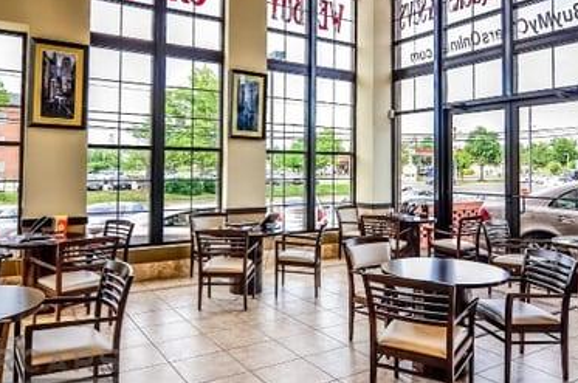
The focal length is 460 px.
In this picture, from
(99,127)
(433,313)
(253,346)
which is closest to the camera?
(433,313)

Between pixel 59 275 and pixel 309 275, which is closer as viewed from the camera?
pixel 59 275

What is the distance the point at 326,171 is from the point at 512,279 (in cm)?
459

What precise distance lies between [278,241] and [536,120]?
363 centimetres

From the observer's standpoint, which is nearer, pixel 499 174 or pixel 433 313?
pixel 433 313

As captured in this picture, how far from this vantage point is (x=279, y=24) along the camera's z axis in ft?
22.6

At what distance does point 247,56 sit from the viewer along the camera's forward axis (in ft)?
21.2

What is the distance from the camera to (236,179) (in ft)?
21.3

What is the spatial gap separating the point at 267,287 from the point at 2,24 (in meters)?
4.21

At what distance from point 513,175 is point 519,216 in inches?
20.5

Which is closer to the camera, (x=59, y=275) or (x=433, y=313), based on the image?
(x=433, y=313)

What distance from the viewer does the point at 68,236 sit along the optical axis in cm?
528

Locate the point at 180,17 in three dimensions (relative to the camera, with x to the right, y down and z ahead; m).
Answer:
(-1.49, -2.39, 6.15)

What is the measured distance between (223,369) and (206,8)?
16.1 ft

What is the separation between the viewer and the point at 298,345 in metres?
3.75

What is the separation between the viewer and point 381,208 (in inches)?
304

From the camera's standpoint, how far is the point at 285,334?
4.00 metres

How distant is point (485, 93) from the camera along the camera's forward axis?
6171mm

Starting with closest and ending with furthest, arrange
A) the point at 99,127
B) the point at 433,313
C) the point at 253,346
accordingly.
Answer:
1. the point at 433,313
2. the point at 253,346
3. the point at 99,127

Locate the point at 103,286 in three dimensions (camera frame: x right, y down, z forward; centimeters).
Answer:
(-118, 59, 304)

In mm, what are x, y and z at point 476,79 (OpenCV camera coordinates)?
(2680, -1593, 6290)

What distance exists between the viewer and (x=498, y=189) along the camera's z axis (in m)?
6.08

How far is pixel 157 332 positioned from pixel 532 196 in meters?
4.62
